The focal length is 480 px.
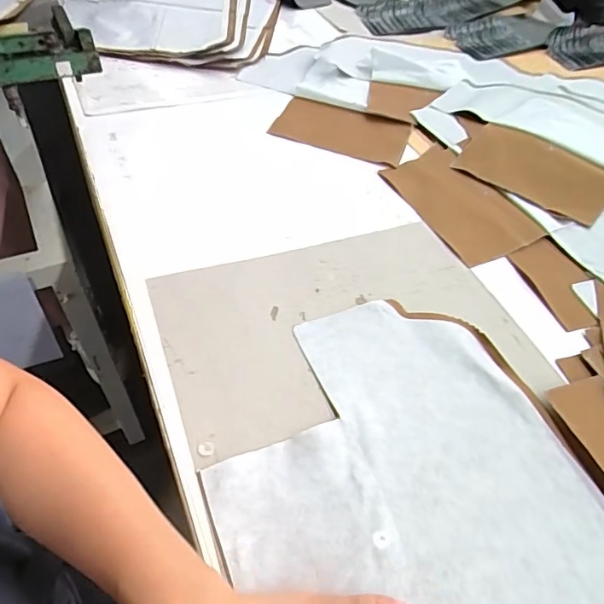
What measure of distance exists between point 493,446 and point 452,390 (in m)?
0.061

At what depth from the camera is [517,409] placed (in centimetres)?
45.2

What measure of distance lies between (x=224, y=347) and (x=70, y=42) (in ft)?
1.377

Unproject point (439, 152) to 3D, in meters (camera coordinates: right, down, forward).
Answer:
(0.209, -0.227, 0.722)

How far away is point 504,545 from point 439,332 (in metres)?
0.204

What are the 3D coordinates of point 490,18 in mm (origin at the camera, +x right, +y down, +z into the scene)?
(418, -627, 1053)

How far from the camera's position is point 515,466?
418 millimetres

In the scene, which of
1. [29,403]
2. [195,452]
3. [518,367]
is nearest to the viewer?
[29,403]

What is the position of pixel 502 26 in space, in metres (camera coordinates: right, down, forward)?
(0.432, -0.596, 1.029)

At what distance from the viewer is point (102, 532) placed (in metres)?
0.296

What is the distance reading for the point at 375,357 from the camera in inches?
18.62

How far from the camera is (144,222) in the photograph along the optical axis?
0.607 m

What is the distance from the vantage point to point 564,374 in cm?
48.1

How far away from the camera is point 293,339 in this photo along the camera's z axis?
484 millimetres

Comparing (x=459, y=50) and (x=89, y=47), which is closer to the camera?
(x=89, y=47)

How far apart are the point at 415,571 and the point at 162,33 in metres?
0.888

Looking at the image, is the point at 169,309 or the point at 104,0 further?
the point at 104,0

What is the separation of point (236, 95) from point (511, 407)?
2.026 ft

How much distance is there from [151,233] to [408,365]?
0.355m

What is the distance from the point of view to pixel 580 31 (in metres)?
1.010

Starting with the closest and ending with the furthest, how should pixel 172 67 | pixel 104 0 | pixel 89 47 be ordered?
pixel 89 47 → pixel 172 67 → pixel 104 0

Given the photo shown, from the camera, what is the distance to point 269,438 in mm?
413

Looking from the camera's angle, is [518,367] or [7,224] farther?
[7,224]
